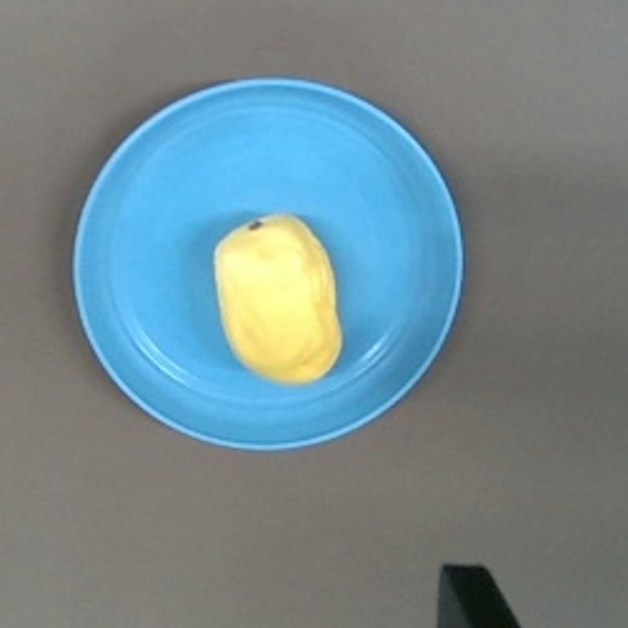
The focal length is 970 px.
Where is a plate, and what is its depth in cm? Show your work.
Position in the image: (246, 148)
Edges: (76, 263), (461, 263)
Size in the image = 461 − 76 = 385 px
Actual size ≈ 19.5 cm
Depth = focal length × actual size ÷ size in the image = 970 × 19.5 ÷ 385 = 49.1 cm
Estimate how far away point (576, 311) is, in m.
0.522
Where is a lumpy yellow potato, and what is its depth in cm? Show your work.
Position in the image: (273, 266)
Edges: (264, 217), (292, 383)
Size in the image = √((292 − 264)² + (383 − 217)²) = 168 px
Actual size ≈ 8.4 cm
Depth = focal length × actual size ÷ size in the image = 970 × 8.4 ÷ 168 = 48.5 cm
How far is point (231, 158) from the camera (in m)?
0.492
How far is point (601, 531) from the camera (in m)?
0.555
